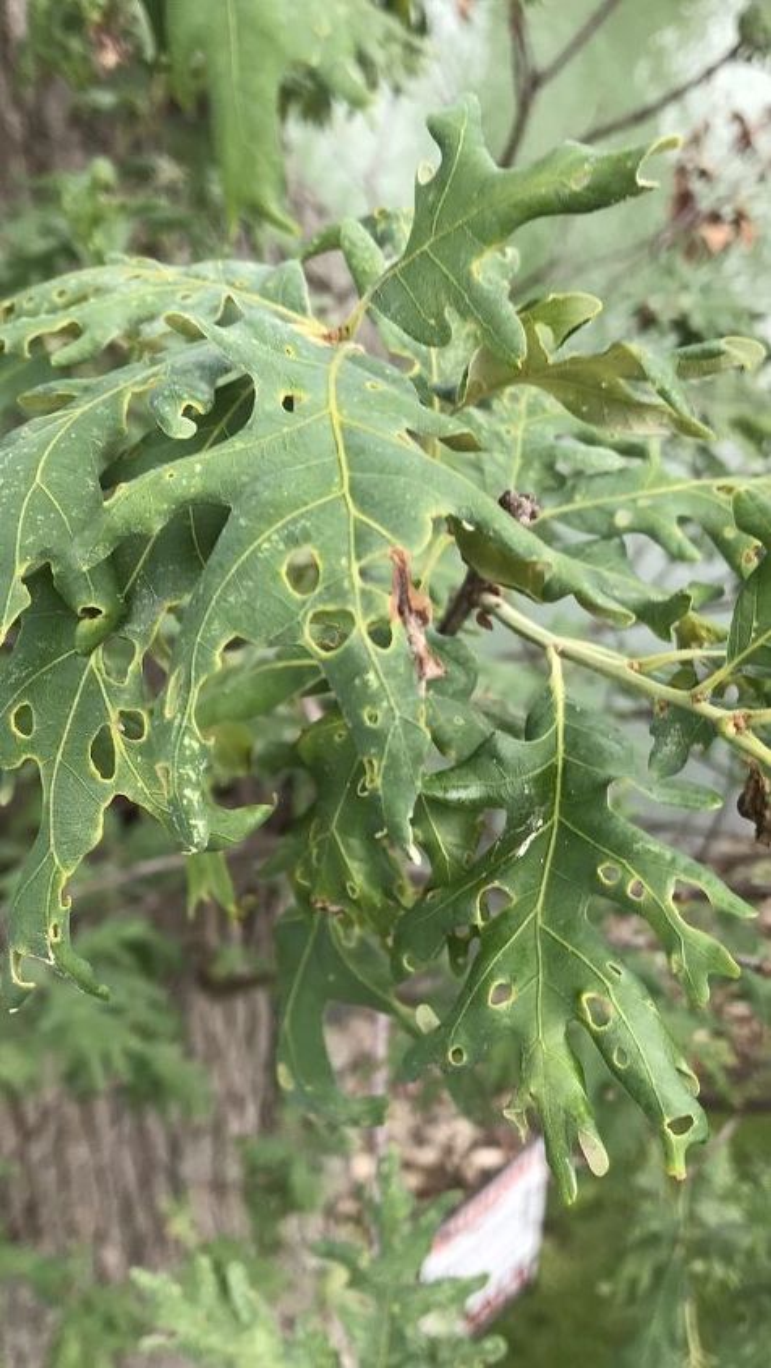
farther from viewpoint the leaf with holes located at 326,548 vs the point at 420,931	the point at 420,931
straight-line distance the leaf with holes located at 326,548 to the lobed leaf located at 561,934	143mm
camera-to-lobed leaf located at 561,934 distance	502mm
